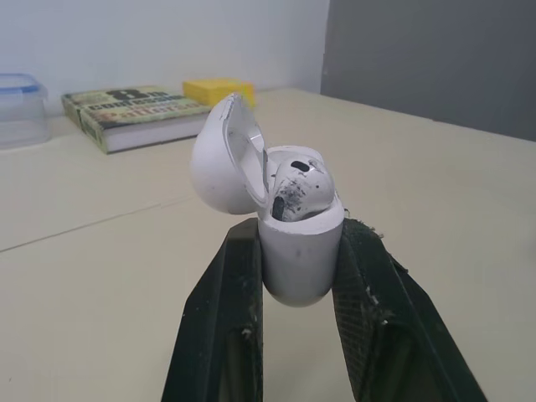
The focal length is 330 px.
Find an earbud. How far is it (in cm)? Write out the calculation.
Pixel: (304, 186)
Edges: (273, 188), (334, 188)
Span in pixels = 334 − 273 = 61 px
True span ≈ 1.4 cm
Depth = focal length × true span / span in pixels = 330 × 1.4 / 61 = 7.6 cm
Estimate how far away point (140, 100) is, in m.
0.512
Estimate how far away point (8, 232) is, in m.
0.248
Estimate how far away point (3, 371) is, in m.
0.149
